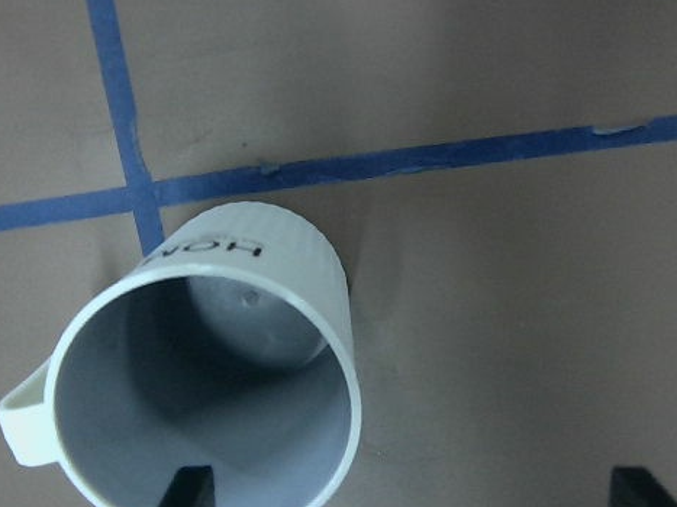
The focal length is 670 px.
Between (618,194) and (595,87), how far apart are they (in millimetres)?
43

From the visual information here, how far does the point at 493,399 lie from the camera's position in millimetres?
282

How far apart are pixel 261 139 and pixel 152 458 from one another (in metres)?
0.119

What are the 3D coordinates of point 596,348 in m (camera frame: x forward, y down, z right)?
(0.276, 0.039, 0.107)

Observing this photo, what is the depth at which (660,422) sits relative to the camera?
0.284m

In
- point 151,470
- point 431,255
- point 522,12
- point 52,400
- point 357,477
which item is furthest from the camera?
point 357,477

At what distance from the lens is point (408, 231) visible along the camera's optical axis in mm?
264

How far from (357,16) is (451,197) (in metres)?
0.076

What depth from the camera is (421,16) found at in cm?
24.3

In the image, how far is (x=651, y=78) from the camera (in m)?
0.247

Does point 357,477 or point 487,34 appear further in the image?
point 357,477

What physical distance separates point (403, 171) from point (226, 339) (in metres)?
0.099

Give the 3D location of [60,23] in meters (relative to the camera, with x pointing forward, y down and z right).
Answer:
(0.245, -0.083, -0.101)

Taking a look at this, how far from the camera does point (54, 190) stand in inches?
10.26

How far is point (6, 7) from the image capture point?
0.244 m

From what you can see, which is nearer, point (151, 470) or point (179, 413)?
point (151, 470)

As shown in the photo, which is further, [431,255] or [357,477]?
[357,477]

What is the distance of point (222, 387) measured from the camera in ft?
0.887

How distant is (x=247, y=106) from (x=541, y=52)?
0.111 m

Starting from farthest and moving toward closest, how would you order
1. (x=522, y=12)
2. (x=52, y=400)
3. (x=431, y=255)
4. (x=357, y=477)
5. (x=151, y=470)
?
(x=357, y=477) → (x=431, y=255) → (x=522, y=12) → (x=151, y=470) → (x=52, y=400)

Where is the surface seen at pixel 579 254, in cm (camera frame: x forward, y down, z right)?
(26.5, 0.0, 9.6)

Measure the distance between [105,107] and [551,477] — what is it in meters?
0.239

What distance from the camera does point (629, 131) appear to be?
253 millimetres
